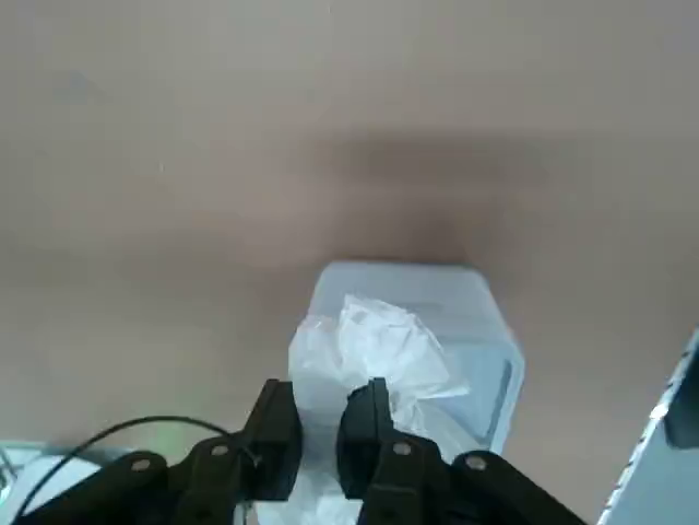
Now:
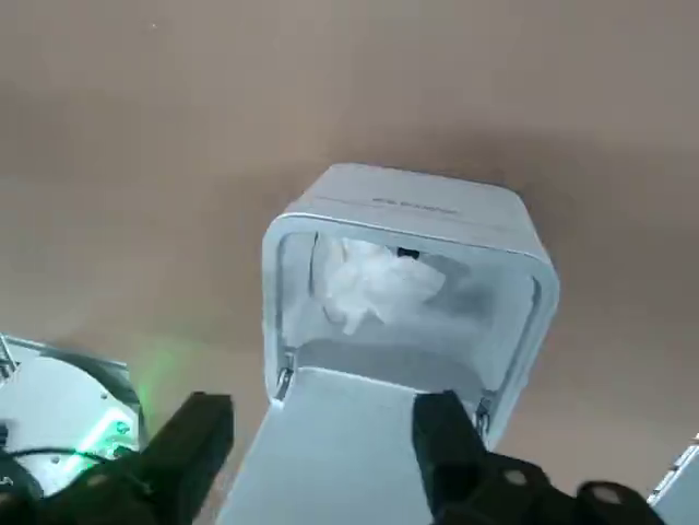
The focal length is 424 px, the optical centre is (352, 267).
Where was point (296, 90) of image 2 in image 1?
[289, 207]
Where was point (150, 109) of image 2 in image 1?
[157, 230]
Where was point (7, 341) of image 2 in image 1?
[6, 447]
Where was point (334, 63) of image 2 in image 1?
[320, 185]
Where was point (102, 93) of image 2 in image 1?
[111, 220]
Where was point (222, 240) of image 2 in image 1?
[228, 331]
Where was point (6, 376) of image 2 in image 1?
[5, 481]
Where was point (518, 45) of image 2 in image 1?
[466, 164]
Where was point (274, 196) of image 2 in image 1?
[275, 291]
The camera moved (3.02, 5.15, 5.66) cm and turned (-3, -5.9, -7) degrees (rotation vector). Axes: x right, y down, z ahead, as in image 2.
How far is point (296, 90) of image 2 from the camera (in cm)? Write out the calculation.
Same point in image 1: (289, 207)
Lens distortion: small
Corrected for the turn = (289, 207) rotated by (3, 5.9, 7) degrees = (342, 180)
Shift in y = 180 - 90 = 90 px
Pixels from centre = 180 - 267 = -87 px
Depth = (focal length * move down - pixels from centre * move ahead) / shift = (424 * 5.15 - (-87) * 5.66) / 90 = (2183.6 - (-492.42)) / 90 = 2676.02 / 90 = 29.7 cm
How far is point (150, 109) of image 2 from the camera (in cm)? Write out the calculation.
Same point in image 1: (157, 230)
Lens distortion: small
Corrected for the turn = (157, 230) rotated by (3, 5.9, 7) degrees = (213, 189)
Shift in y = 189 - 109 = 80 px
Pixels from centre = 189 - 267 = -78 px
Depth = (focal length * move down - pixels from centre * move ahead) / shift = (424 * 5.15 - (-78) * 5.66) / 80 = (2183.6 - (-441.48)) / 80 = 2625.08 / 80 = 32.8 cm
